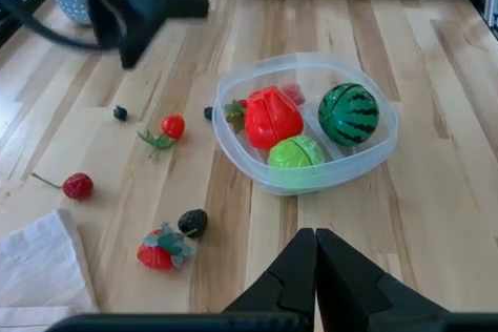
1. Which side of the blackberry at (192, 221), left or right, should a spoon go if it must sit between the blackberry and the striped melon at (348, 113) in the picture?
a: left b: right
b
2. Would lifting the striped melon straight up in the picture leave it on the left side of the image?
a: yes b: no
b
3. If objects in the photo were listed from top to bottom, which of the blackberry or the striped melon would come earlier?
a: the striped melon b: the blackberry
a
4. If the robot must push one through a tight opening, which is the safer choice, the blackberry or the striped melon?
a: the blackberry b: the striped melon
a
5. If a robot planned a grasp for the striped melon assuming it was the size of the blackberry, would it underestimate or overestimate the object's width?
a: underestimate b: overestimate
a
6. Which of the striped melon or the blackberry survives longer if the picture is cropped downward from its top?
a: the striped melon b: the blackberry
b
